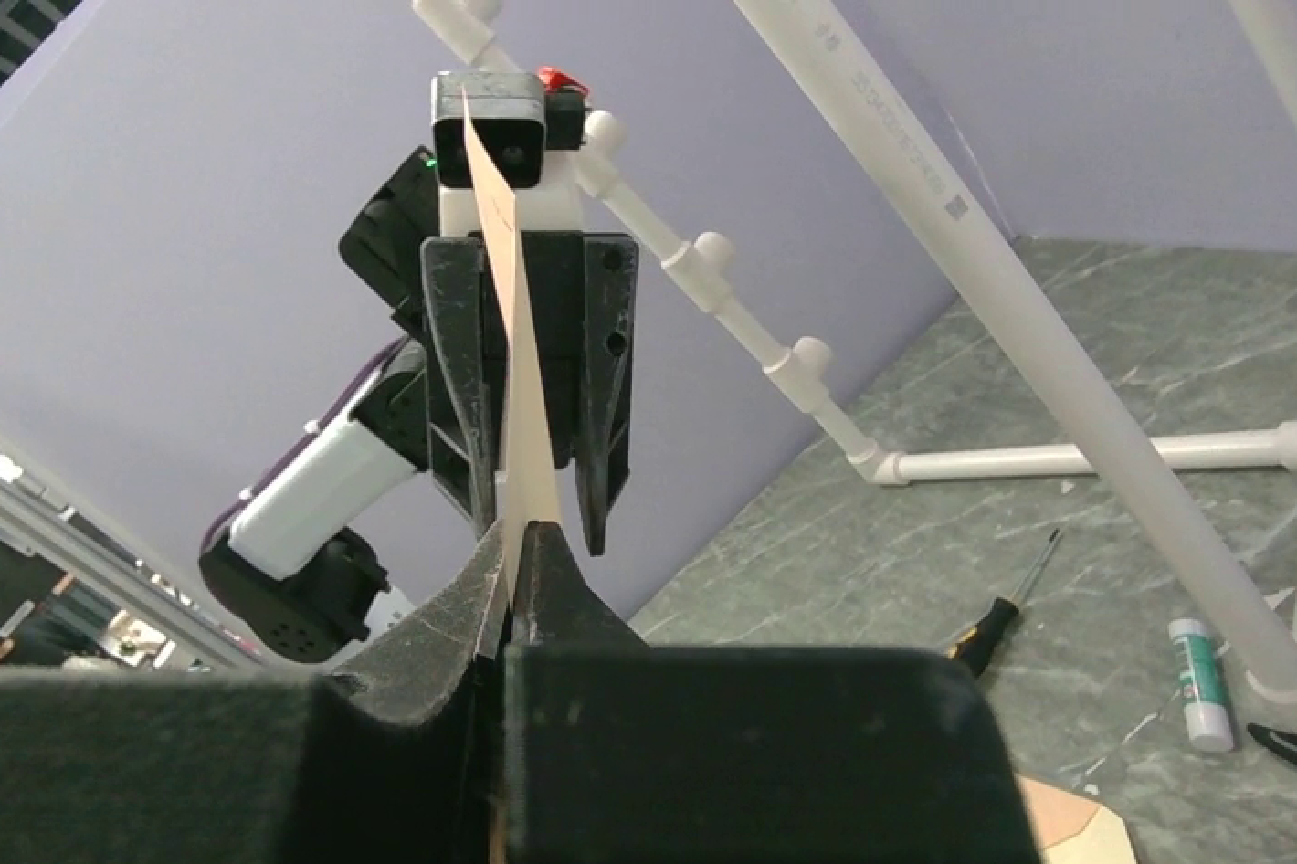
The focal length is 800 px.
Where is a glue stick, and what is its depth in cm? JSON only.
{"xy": [1204, 698], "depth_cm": 46.6}
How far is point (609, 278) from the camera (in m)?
0.308
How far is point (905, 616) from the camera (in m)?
0.688
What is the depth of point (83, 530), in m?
0.924
